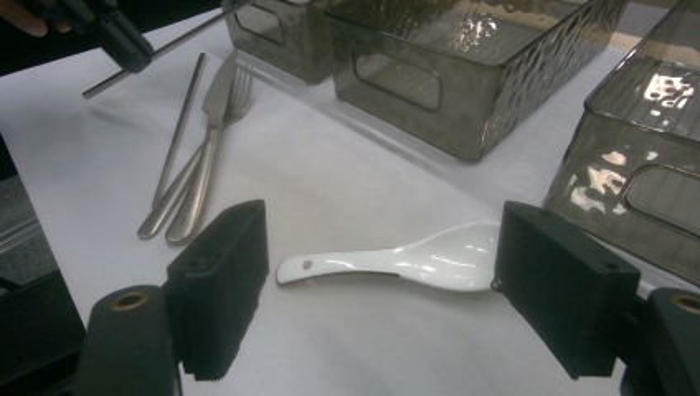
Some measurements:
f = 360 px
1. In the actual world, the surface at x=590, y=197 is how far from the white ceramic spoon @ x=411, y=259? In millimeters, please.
~105 mm
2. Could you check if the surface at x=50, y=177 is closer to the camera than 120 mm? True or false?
False
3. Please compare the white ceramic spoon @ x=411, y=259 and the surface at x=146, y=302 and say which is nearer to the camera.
The surface at x=146, y=302
